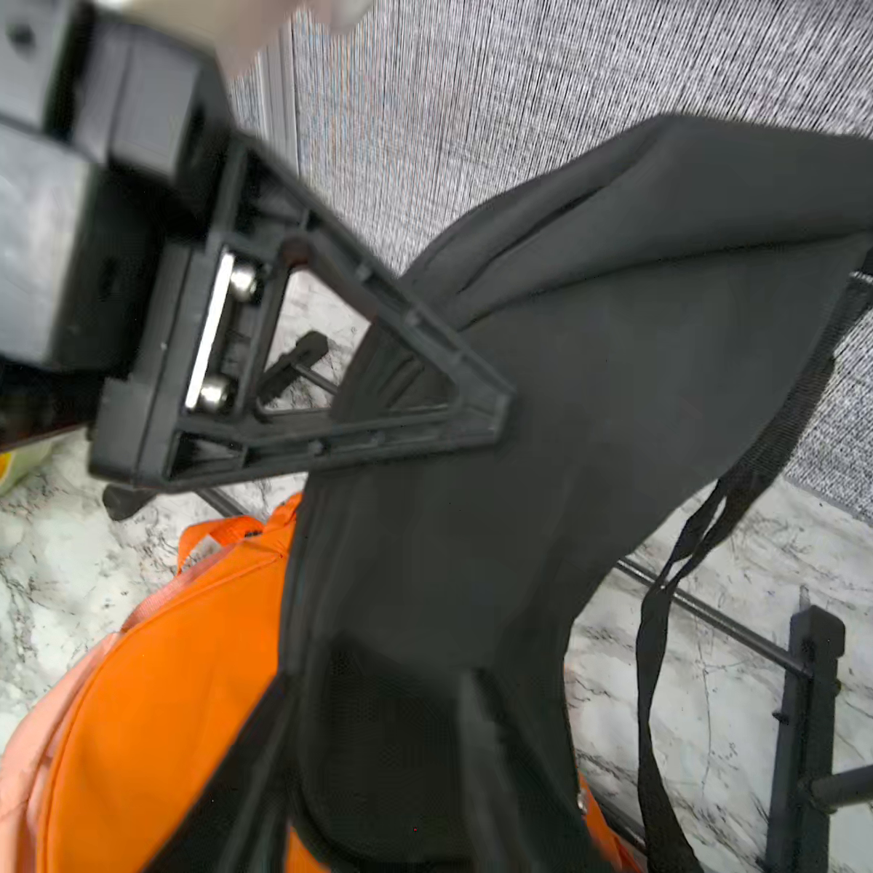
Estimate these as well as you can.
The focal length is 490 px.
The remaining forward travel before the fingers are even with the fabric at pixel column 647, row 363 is 4.9 cm.
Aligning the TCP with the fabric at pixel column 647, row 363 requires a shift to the right.
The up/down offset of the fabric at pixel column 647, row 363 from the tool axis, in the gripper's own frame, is 4.8 cm up.
